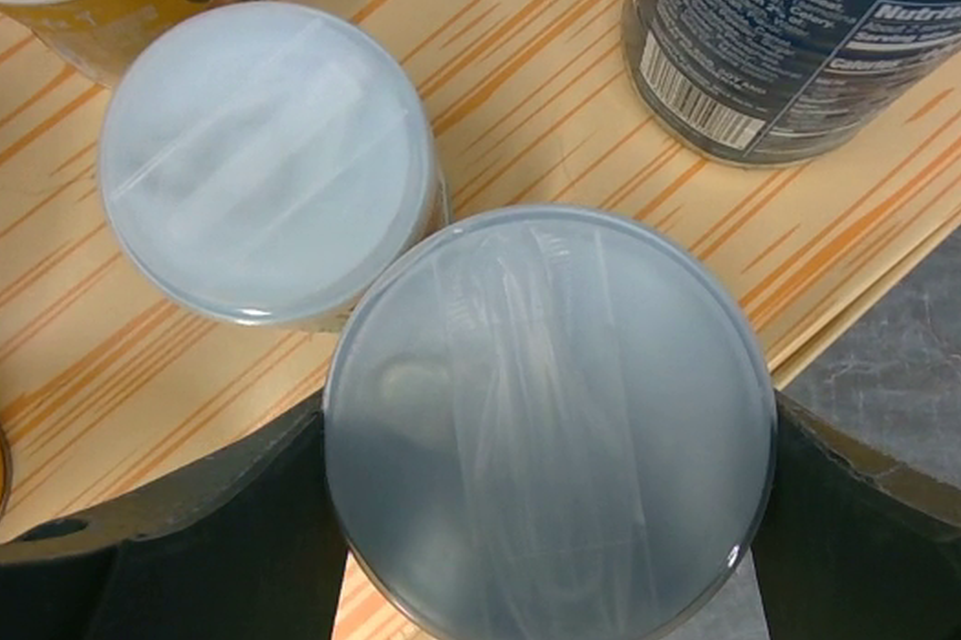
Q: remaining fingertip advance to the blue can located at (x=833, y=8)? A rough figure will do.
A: Approximately 4 cm.
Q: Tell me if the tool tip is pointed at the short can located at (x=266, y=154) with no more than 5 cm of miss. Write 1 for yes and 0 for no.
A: 0
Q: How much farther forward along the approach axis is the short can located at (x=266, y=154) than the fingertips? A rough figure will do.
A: 4 cm along the approach axis.
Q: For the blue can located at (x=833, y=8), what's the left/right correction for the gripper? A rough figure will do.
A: 5 cm to the right or so.
